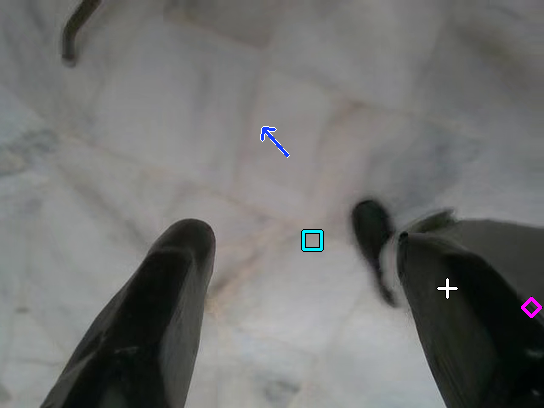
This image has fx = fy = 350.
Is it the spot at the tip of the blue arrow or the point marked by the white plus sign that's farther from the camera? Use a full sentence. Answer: Looking at the spot at the tip of the blue arrow and the point marked by the white plus sign, the one further back is the spot at the tip of the blue arrow.
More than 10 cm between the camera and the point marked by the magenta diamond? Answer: no
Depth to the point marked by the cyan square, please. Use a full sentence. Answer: The camera is separated from the point marked by the cyan square by 66.1 cm.
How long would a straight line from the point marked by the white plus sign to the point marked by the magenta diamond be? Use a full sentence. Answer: The segment joining the point marked by the white plus sign and the point marked by the magenta diamond has a length of 1.5 cm.
